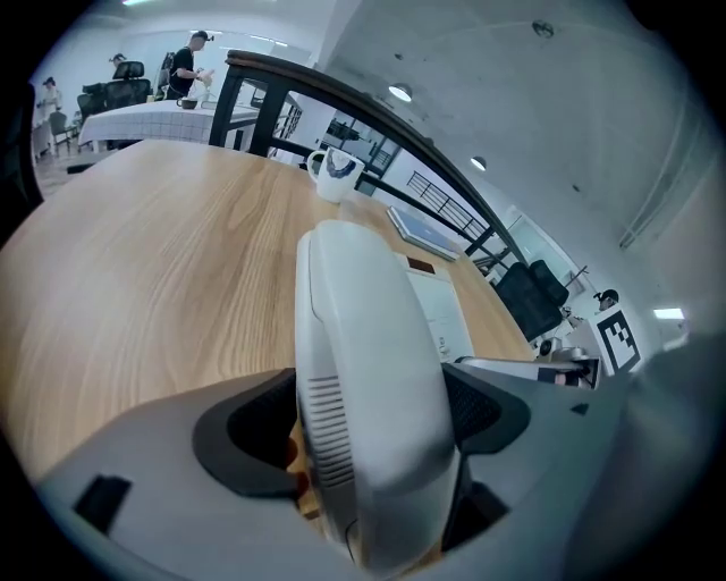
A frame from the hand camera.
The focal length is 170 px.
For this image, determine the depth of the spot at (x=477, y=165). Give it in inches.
149.5 inches
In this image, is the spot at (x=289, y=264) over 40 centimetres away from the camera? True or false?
false
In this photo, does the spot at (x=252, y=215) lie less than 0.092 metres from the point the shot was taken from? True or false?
false
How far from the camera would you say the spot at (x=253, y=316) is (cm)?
12.4 centimetres
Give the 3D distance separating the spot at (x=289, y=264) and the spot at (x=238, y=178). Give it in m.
0.215 metres
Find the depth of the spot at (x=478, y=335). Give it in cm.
28.8 centimetres
